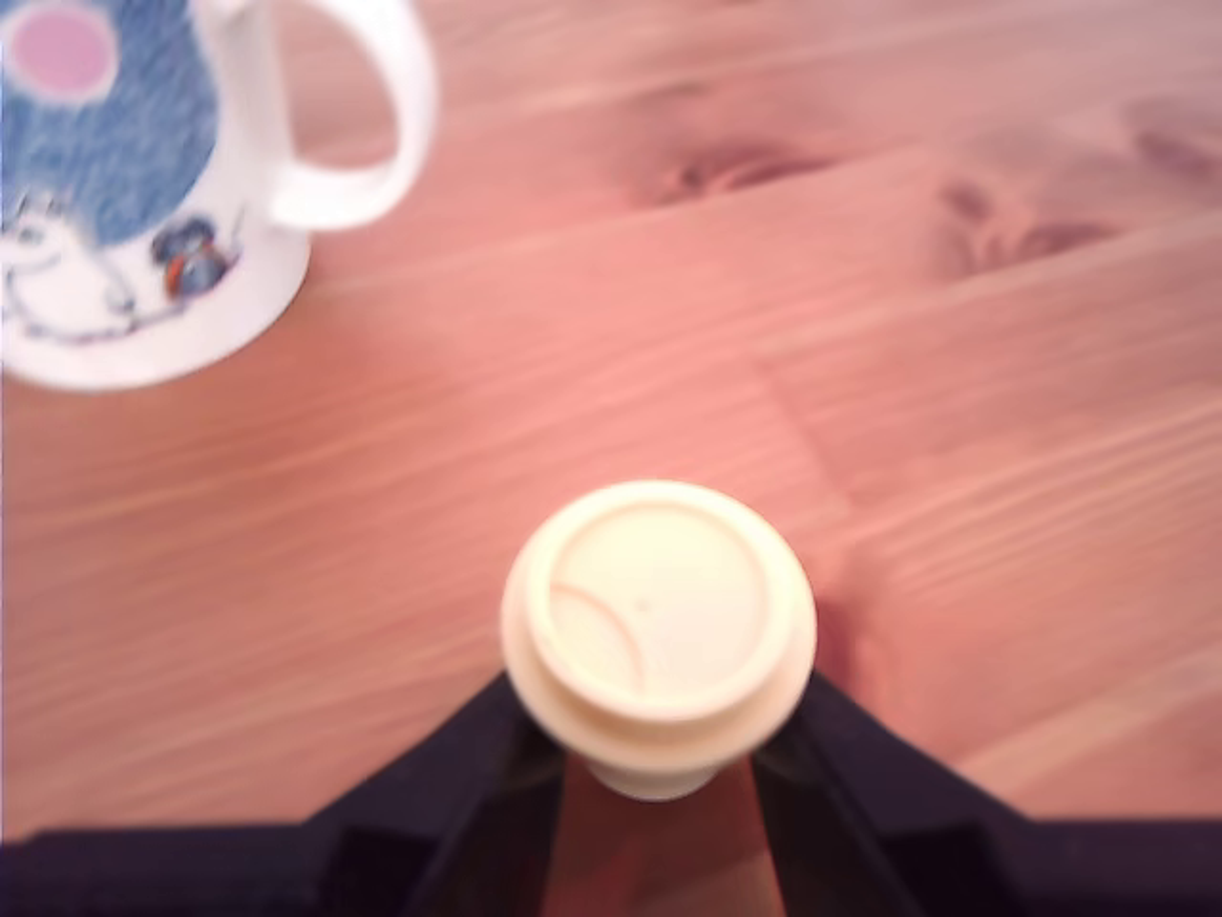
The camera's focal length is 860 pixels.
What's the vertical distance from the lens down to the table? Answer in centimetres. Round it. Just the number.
14
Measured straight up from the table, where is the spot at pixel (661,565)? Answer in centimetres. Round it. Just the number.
5
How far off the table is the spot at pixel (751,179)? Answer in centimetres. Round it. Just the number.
0
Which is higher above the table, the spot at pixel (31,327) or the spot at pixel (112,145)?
spot at pixel (112,145)
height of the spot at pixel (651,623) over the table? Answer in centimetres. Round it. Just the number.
5
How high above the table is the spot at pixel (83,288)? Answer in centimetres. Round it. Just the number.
3
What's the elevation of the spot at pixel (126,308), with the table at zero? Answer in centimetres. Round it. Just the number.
2
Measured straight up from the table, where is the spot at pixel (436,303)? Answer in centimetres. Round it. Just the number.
0
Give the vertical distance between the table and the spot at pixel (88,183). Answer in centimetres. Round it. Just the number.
5
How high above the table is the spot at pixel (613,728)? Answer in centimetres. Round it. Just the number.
5
